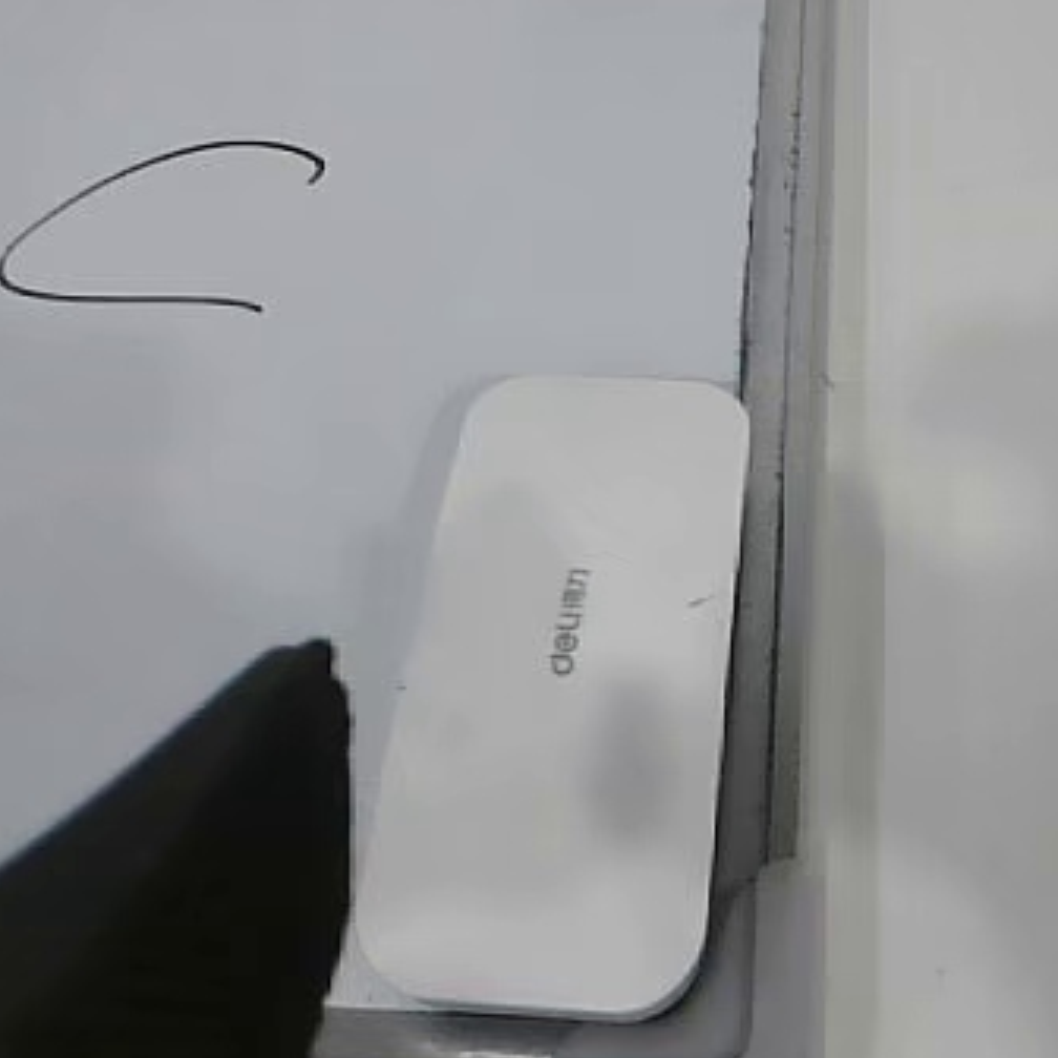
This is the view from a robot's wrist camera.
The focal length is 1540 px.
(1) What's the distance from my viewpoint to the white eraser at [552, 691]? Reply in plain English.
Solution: The distance from the camera to the white eraser at [552, 691] is 28.3 centimeters.
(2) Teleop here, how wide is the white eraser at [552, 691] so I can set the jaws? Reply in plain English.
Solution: Width-wise, the white eraser at [552, 691] comes in at 6.1 centimeters.
